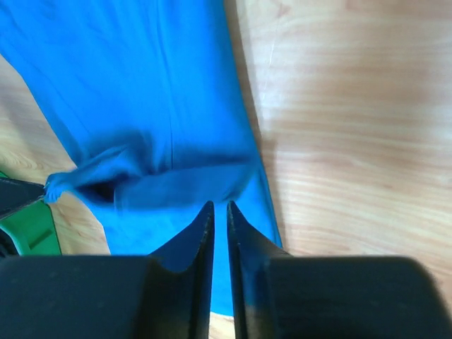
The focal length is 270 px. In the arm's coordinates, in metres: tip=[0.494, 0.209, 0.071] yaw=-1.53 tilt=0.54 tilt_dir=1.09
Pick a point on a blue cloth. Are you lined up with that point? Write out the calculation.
Blue cloth: at (132, 81)
Where the gripper would land: (250, 167)
Offset right in the picture ≈ -0.093 m
Offset up in the picture ≈ 0.043 m
Picture right, in the arm's axes = (cos(yaw), sin(yaw)) = (cos(-1.53), sin(-1.53)) = (0.041, -0.999)
Picture up, in the arm's axes = (-sin(yaw), cos(yaw)) = (0.999, 0.041)
Move = offset right · picture right + offset up · picture up = -0.093 · (0.041, -0.999) + 0.043 · (0.999, 0.041) = (0.039, 0.095) m
New position = tip + move = (0.494, 0.209) + (0.039, 0.095) = (0.533, 0.304) m
Distance to move = √(0.039² + 0.095²) = 0.103 m
Lined up (within 0.02 m)? 0.103 ≥ 0.02, so no
